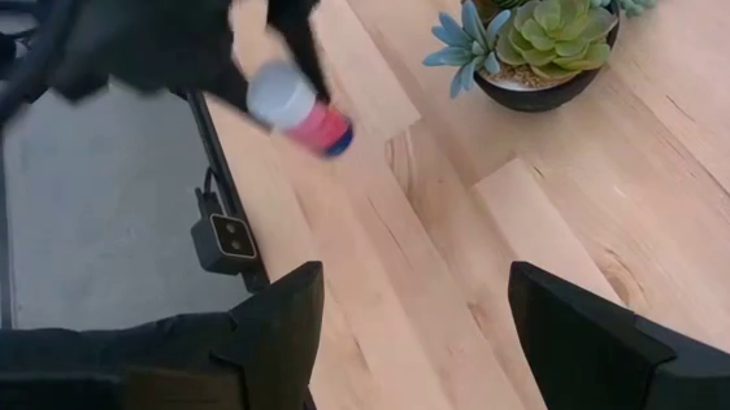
3D distance between point (541, 365) and point (717, 168)	27.0 cm
3D distance between point (674, 108) and point (74, 174)	236.4 cm
3D distance between point (425, 147) and point (152, 312)	155.9 cm
more remote of point (717, 168) and point (425, 147)	Point (425, 147)
